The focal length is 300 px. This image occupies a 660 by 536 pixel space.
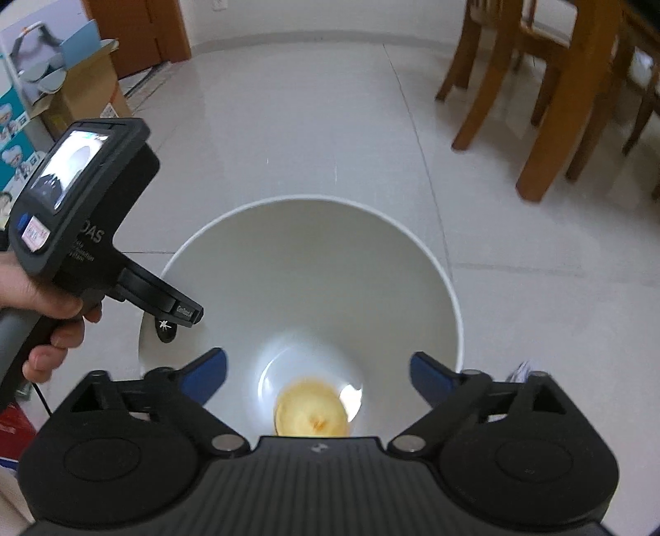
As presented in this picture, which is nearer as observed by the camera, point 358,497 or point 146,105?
point 358,497

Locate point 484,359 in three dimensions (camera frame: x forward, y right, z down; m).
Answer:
(0.460, 0.288, 0.142)

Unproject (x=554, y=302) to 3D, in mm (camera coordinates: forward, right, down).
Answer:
(501, 498, 50)

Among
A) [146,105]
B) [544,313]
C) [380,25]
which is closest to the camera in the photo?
[544,313]

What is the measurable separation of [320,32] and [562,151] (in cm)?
156.7

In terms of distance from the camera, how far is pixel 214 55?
1405 millimetres

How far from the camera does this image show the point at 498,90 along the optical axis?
56.7 centimetres

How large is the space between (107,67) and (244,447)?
41.58 inches

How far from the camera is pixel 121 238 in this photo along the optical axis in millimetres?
646

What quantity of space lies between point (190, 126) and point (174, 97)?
0.415 meters

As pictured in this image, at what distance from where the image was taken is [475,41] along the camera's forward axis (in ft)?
2.276

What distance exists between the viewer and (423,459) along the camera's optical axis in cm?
5.1

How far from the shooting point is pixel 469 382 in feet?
0.257

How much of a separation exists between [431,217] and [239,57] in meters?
1.481

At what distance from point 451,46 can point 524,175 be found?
136.7cm

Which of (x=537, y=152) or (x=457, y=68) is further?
(x=457, y=68)

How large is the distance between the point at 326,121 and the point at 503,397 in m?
0.927

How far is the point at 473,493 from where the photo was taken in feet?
0.126

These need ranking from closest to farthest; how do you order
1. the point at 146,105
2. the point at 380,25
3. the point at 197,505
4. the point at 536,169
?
the point at 197,505 → the point at 536,169 → the point at 146,105 → the point at 380,25

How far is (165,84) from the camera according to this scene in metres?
1.226

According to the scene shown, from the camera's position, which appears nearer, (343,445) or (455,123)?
(343,445)

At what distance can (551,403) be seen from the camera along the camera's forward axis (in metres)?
0.064

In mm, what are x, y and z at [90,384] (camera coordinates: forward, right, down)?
(69, -71, 33)
